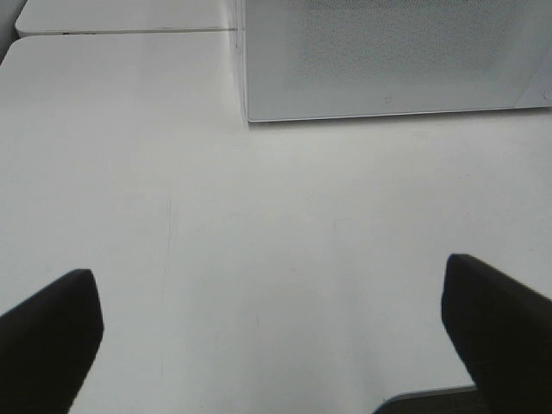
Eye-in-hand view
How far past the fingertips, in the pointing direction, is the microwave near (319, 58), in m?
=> 0.377 metres.
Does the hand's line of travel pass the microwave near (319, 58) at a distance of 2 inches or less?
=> Nope.
